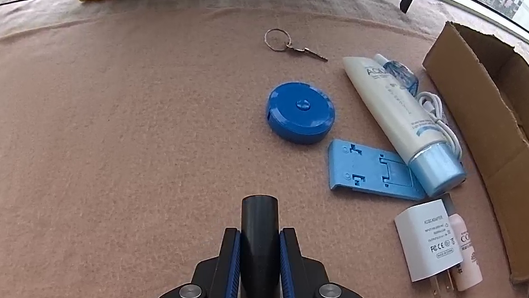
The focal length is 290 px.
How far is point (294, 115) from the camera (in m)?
0.190
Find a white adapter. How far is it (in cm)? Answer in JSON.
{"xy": [424, 227], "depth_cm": 15.0}
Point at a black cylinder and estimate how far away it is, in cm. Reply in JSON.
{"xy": [259, 248], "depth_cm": 11.0}
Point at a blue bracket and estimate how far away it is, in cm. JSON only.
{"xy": [357, 166], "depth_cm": 18.2}
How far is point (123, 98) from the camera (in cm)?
19.7
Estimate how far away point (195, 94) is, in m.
0.206
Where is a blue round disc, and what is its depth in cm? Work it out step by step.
Position in the image: (300, 112)
Endpoints: (269, 97), (330, 128)
Span in pixels = √((330 − 269)² + (128 − 97)²) = 68 px
Physical span ≈ 4.8 cm
Depth = focal length × physical span / span in pixels = 290 × 4.8 / 68 = 20.5 cm
